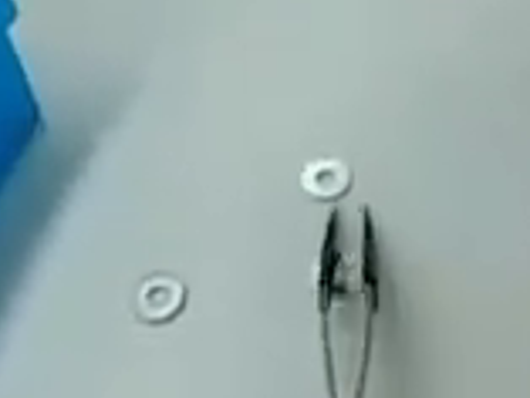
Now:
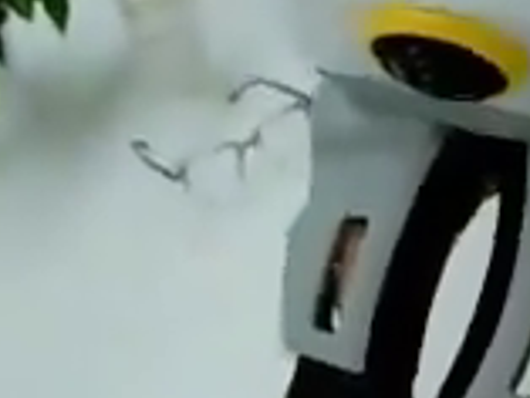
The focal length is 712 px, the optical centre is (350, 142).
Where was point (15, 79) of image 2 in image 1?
out of view
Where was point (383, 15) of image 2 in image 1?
moved
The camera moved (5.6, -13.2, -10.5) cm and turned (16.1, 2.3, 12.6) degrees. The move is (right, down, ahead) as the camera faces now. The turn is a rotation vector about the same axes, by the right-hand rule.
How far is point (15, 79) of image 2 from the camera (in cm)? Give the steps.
In image 1: out of view, so can't triangulate
Estimated depth: about 90.6 cm
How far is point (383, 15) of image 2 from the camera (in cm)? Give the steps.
In image 1: it moved, so can't triangulate
Estimated depth: about 9.9 cm
